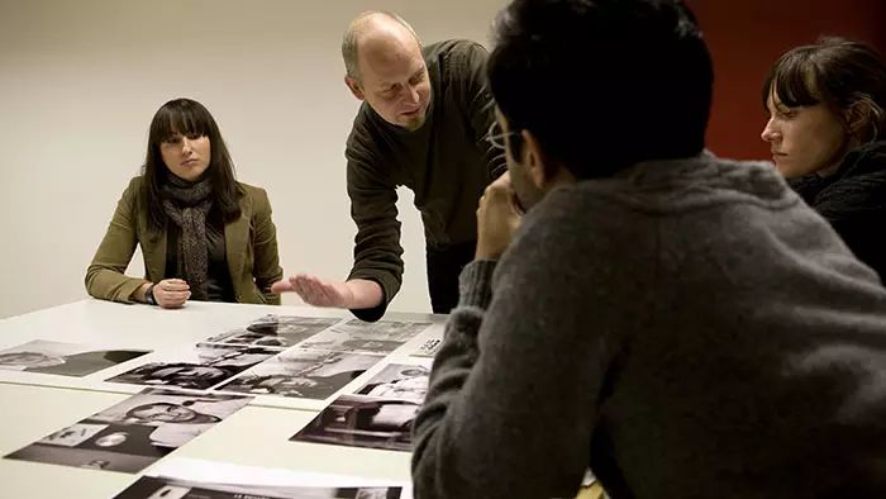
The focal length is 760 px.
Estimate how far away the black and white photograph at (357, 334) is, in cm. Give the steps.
Endpoints: (300, 346), (430, 322)
Physical size ~ 28.7 cm
Apparent size = sqrt((430 - 300)**2 + (346 - 322)**2) = 132 px
Depth = focal length * physical size / apparent size = 760 * 28.7 / 132 = 165.2 cm
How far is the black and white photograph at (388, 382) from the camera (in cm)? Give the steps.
Endpoints: (357, 390), (423, 398)
Physical size ~ 11.5 cm
Apparent size = sqrt((423 - 357)**2 + (398 - 390)**2) = 66 px
Depth = focal length * physical size / apparent size = 760 * 11.5 / 66 = 132.4 cm
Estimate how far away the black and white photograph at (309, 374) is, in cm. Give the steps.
Endpoints: (214, 389), (383, 357)
Physical size ~ 31.3 cm
Apparent size = sqrt((383 - 214)**2 + (389 - 357)**2) = 172 px
Depth = focal length * physical size / apparent size = 760 * 31.3 / 172 = 138.3 cm
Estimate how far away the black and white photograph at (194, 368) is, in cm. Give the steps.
Endpoints: (105, 381), (278, 351)
Physical size ~ 33.2 cm
Apparent size = sqrt((278 - 105)**2 + (381 - 351)**2) = 176 px
Depth = focal length * physical size / apparent size = 760 * 33.2 / 176 = 143.4 cm
